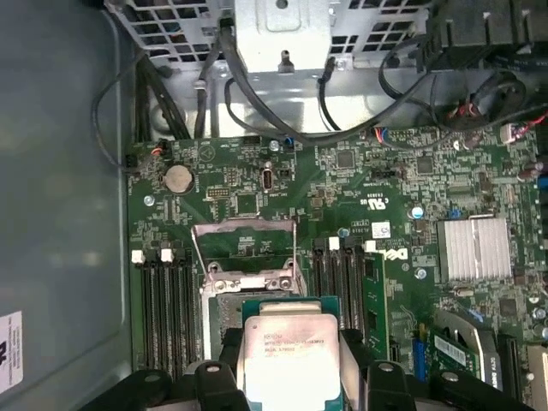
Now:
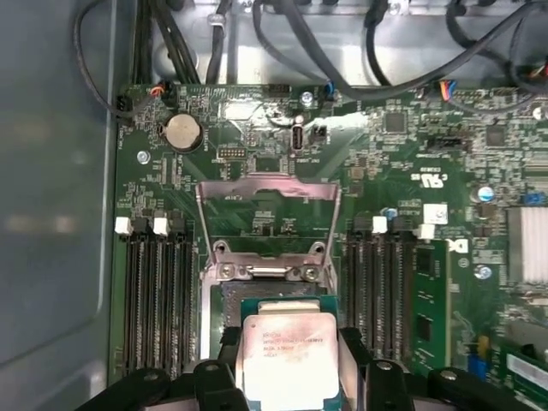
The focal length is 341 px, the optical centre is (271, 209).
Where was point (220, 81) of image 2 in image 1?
[206, 133]
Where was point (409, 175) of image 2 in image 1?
[359, 201]
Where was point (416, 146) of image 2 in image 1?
[363, 178]
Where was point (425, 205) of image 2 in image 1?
[373, 224]
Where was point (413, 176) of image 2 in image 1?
[361, 201]
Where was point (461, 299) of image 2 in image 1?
[404, 295]
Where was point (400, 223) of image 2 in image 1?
[349, 241]
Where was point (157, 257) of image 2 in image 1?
[165, 278]
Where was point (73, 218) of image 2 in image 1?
[98, 253]
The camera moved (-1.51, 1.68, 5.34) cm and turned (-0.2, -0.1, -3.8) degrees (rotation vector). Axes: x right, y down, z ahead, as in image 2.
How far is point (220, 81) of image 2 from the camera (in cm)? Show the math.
Same point in image 1: (206, 133)
Lens distortion: small
Without the rotation = (206, 133) rotated by (0.2, 0.1, 3.8) degrees = (212, 128)
Disparity in y = 128 - 81 = 47 px
Pixels from centre = 128 - 209 = -81 px
Depth = (focal length * move down - pixels from centre * move ahead) / disparity = (341 * 1.68 - (-81) * 5.34) / 47 = (572.88 - (-432.54)) / 47 = 1005.42 / 47 = 21.4 cm
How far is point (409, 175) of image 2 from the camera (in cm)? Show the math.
Same point in image 1: (359, 201)
Lens distortion: small
Without the rotation = (359, 201) rotated by (0.2, 0.1, 3.8) degrees = (360, 206)
Disparity in x = 360 - 409 = -49 px
Pixels from centre = 360 - 271 = 89 px
Depth = (focal length * move right - pixels from centre * move ahead) / disparity = (341 * (-1.51) - 89 * 5.34) / (-49) = (-514.91 - 475.26) / (-49) = -990.17 / (-49) = 20.2 cm
